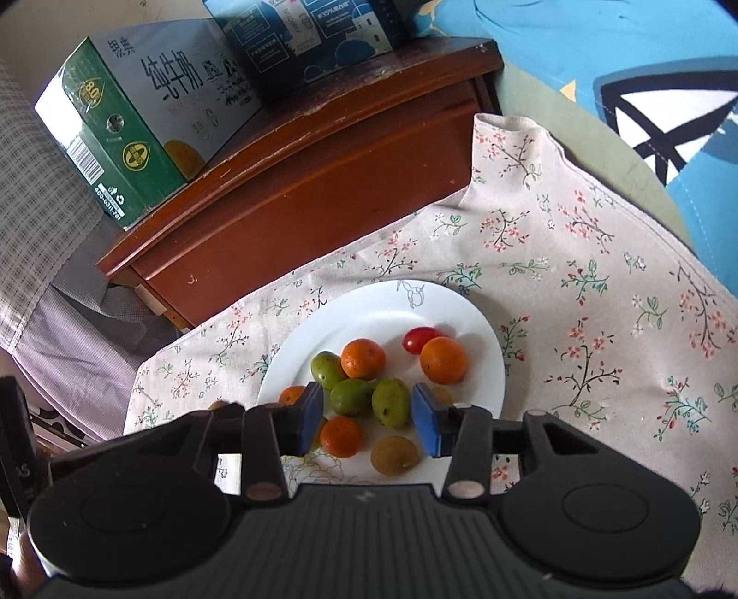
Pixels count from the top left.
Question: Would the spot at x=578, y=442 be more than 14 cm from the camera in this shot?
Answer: no

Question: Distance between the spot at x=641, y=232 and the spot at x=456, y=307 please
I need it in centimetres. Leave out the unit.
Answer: 15.0

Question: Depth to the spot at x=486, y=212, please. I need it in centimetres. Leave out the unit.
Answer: 32.0

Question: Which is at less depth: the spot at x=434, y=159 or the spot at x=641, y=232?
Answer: spot at x=641, y=232

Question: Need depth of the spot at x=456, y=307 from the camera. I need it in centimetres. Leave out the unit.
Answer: 26.1

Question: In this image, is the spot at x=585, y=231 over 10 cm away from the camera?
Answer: yes

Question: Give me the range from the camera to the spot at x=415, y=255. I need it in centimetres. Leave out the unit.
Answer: 33.9

